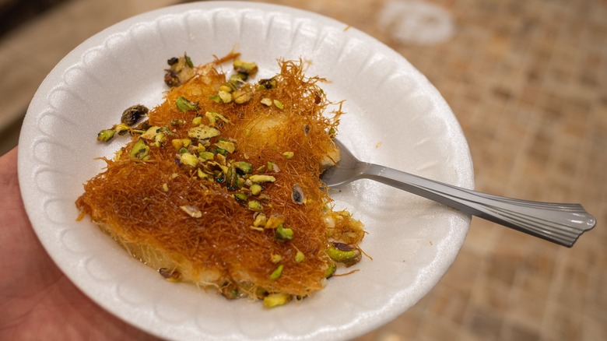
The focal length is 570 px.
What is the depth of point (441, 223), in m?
0.282
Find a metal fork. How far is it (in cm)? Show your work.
Position in the image: (472, 202)
Opposite edges: (330, 167), (594, 226)
Size in the image = √((594 − 330)² + (226 − 167)²) = 271 px
Real size ≈ 13.0 cm
Depth = focal length × real size ÷ size in the image = 570 × 13.0 ÷ 271 = 27.3 cm
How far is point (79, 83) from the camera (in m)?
0.310
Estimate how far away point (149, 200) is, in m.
0.278
